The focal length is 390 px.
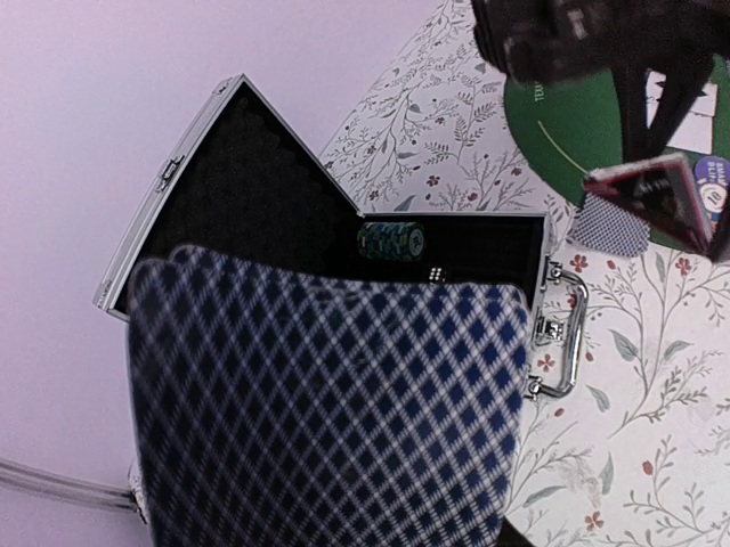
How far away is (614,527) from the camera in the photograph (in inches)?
7.57

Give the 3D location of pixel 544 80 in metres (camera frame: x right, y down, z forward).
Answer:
(0.037, -0.038, 0.067)

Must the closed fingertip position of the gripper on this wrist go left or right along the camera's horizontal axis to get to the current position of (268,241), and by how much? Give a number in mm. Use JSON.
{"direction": "left", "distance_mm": 82}

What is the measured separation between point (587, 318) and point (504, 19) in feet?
0.913

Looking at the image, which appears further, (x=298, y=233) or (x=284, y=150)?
(x=298, y=233)

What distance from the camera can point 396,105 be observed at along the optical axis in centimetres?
55.5

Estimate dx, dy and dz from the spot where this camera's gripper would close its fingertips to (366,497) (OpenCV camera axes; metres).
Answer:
(0.000, -0.017, -0.042)

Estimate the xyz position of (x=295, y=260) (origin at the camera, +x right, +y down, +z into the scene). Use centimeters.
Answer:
(-6.3, -0.8, 36.5)

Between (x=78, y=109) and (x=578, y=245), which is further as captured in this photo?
(x=78, y=109)

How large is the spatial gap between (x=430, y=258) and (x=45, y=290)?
1.500 ft

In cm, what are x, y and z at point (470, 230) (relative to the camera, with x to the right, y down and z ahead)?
(10.1, -3.5, 35.2)

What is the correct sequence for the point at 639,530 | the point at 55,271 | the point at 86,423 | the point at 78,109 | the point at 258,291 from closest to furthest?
the point at 258,291, the point at 639,530, the point at 78,109, the point at 55,271, the point at 86,423

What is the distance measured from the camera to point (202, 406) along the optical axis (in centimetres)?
5.1

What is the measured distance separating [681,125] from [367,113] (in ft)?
1.472

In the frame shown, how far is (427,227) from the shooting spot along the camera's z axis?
380 mm

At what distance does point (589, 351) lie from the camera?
0.876 ft

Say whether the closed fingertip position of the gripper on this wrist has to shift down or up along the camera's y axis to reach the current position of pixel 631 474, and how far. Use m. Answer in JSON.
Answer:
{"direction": "down", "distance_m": 0.096}

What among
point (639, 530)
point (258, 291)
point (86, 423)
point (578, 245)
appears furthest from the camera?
point (86, 423)

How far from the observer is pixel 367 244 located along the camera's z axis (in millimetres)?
392

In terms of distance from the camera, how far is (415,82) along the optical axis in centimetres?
56.1

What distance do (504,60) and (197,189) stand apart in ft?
0.805

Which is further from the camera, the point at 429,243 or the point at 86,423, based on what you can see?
the point at 86,423

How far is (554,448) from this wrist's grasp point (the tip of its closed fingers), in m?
0.226

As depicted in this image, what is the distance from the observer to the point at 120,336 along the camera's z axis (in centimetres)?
45.7

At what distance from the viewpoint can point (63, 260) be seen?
0.378 m

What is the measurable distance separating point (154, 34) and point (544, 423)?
0.575 m

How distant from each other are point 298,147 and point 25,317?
0.398 metres
